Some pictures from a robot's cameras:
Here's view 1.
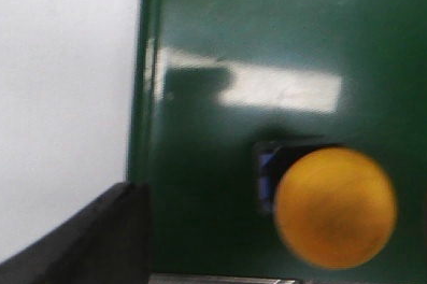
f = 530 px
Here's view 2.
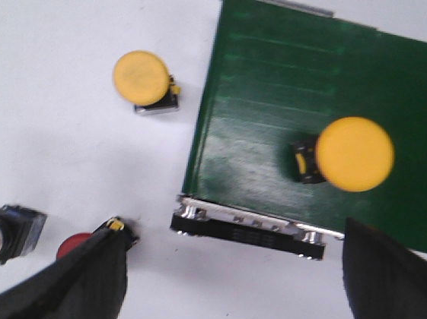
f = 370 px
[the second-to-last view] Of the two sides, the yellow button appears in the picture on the right.
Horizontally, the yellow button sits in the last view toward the right.
